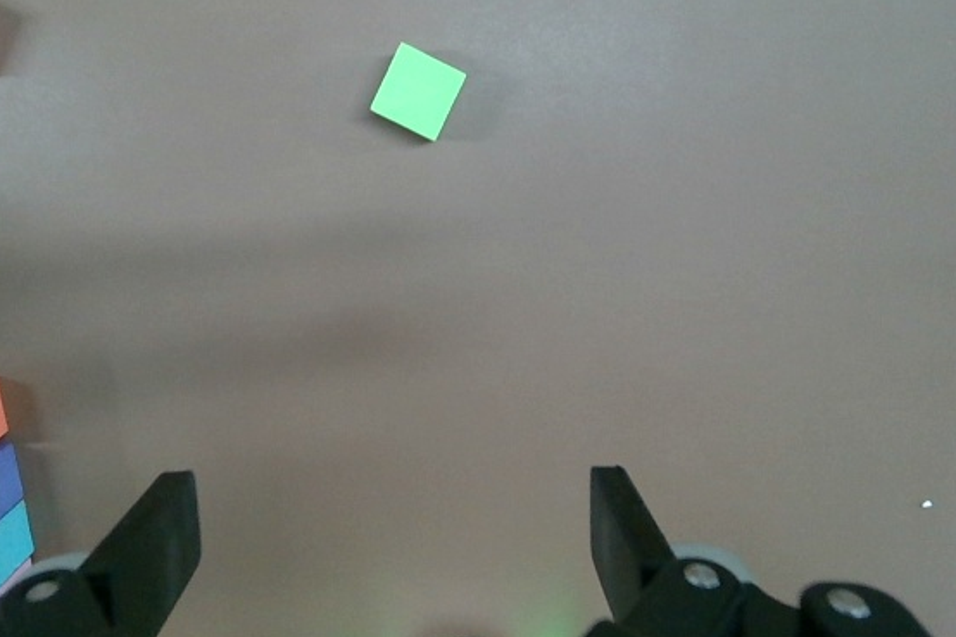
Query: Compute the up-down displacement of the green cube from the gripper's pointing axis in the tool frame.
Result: 5.0 in up
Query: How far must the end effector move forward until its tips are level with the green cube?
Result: 15.9 in
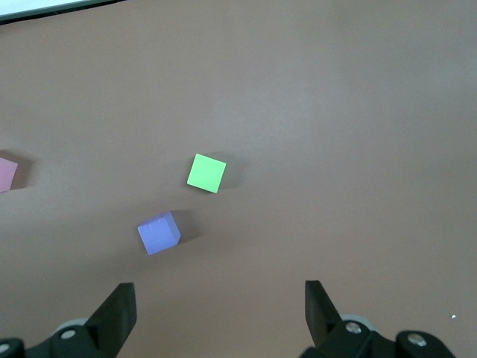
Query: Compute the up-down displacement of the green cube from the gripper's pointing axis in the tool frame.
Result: 1.0 in up
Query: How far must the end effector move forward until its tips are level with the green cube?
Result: 15.5 in
